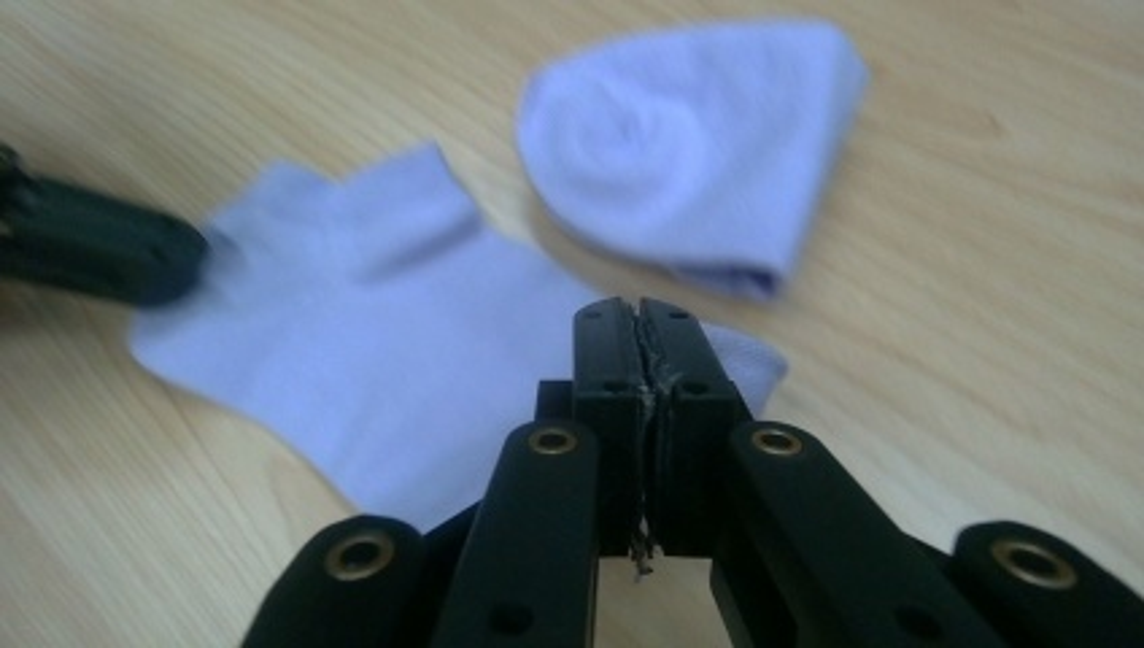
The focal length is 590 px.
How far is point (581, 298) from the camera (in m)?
0.166
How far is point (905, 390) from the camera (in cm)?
15.5
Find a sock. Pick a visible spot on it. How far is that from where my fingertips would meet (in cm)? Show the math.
Where the fingertips would meet: at (617, 357), depth ≈ 11.2 cm
Sock: at (683, 122), depth ≈ 17.3 cm
Ahead = object depth - fingertip depth = 17.3 - 11.2 = 6.1 cm
Right of the fingertips ≈ 2.4 cm
Down from the fingertips ≈ -6.6 cm
Total distance = √(ahead² + right² + down²) = √(6.1² + 2.4² + (-6.6)²) = 9.3 cm
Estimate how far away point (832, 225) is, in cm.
17.8
